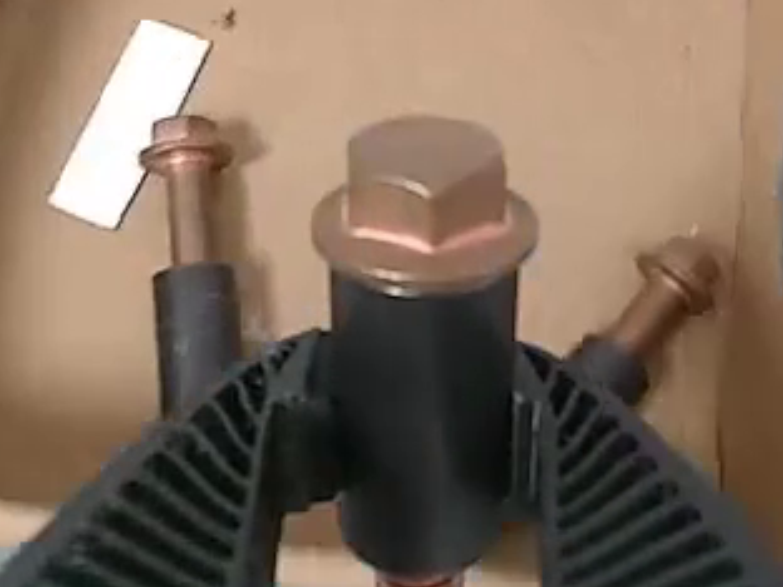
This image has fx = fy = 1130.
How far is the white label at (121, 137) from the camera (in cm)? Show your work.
Physical span: about 5.2 cm
Edges: (81, 219), (177, 28)
Span in pixels = sqrt((177 - 81)^2 + (219 - 28)^2) = 214 px
Distance from the camera = focal length * physical span / span in pixels = 1130 * 5.2 / 214 = 27.5 cm
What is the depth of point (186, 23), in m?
0.28
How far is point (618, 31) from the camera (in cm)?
28.3
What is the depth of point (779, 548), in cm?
20.8
